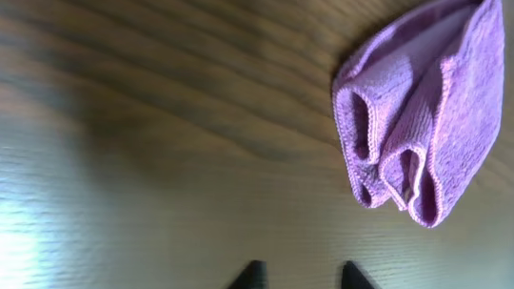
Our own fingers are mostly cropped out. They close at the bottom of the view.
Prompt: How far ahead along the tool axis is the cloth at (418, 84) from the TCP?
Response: About 4.2 in, forward only.

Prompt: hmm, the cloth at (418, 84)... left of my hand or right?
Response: Should be right.

